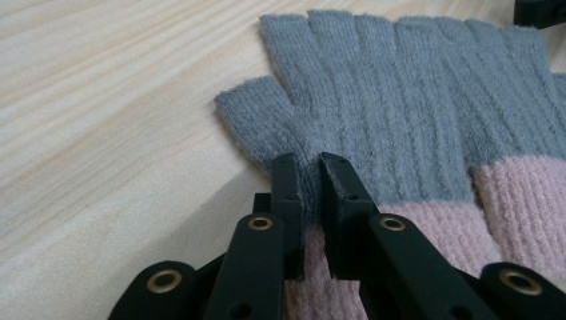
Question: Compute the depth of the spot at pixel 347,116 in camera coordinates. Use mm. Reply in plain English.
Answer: 122 mm.

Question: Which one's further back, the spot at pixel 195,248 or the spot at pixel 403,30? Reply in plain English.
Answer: My answer is the spot at pixel 403,30.

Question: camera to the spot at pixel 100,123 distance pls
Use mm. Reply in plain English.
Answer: Looks like 110 mm.

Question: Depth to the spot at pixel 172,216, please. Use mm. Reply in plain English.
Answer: Its depth is about 103 mm.

